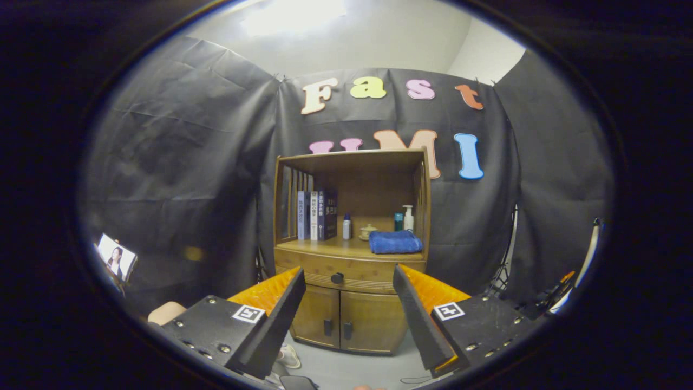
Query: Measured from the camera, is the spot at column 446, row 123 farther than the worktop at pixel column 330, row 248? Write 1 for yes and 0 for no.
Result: 1
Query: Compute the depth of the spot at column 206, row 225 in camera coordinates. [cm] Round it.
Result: approximately 57cm
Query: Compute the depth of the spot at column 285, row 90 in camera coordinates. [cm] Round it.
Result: approximately 103cm
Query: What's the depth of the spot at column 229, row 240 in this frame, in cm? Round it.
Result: approximately 69cm
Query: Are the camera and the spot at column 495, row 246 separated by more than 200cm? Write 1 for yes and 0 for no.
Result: 0
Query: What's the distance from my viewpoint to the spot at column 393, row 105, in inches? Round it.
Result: approximately 35in
